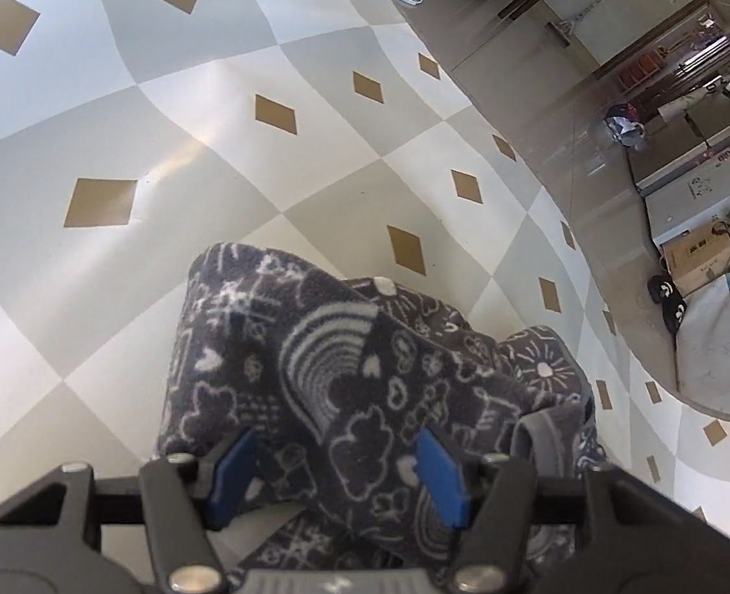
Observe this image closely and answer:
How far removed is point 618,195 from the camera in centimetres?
227.8

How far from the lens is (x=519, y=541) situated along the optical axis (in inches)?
2.68

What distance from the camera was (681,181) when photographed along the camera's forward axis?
7.489 ft

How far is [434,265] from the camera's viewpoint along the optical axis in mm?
442

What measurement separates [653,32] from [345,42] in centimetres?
450.7

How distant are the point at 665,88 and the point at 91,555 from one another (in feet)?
14.761

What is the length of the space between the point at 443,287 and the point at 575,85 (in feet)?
10.433

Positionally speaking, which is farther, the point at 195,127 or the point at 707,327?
the point at 707,327

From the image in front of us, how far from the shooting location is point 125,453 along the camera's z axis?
0.202 m

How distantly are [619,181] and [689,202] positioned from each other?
0.455 meters

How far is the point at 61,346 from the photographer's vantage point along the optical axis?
215 mm

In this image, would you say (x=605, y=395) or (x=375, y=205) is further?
(x=605, y=395)

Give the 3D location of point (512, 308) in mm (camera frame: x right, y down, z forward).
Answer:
(158, 11, 500)

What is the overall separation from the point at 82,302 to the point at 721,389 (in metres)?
1.890

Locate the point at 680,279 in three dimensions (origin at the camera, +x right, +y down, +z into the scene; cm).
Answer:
(143.3, -9.9, 185.5)

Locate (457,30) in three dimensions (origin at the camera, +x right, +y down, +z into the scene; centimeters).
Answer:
(38.4, -107.6, 171.5)

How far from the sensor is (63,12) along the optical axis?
0.883 feet

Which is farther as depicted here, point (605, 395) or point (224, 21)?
point (605, 395)

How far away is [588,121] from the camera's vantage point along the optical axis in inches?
104.02

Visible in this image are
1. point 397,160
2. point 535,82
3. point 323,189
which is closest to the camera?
point 323,189

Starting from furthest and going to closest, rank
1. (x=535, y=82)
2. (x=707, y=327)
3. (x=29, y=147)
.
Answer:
1. (x=535, y=82)
2. (x=707, y=327)
3. (x=29, y=147)

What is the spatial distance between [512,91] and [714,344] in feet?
4.296

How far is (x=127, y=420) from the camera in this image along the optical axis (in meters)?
0.211
